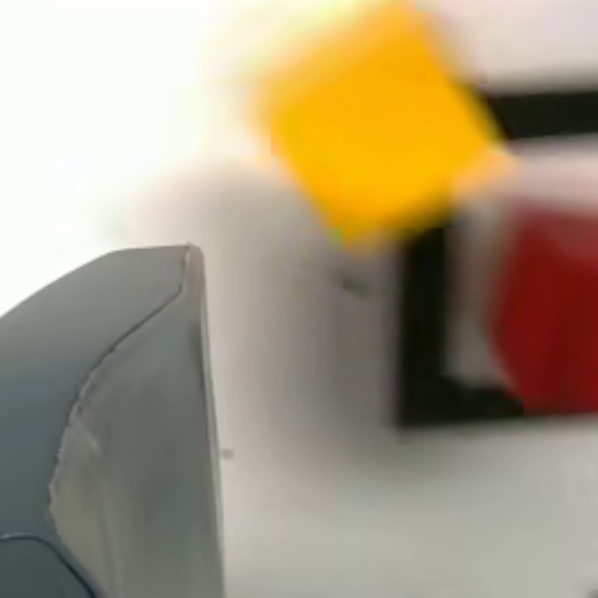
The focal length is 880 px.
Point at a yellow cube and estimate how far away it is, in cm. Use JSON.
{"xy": [387, 143], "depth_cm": 18.7}
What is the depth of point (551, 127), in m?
0.225
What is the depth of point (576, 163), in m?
0.229
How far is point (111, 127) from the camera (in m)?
0.231
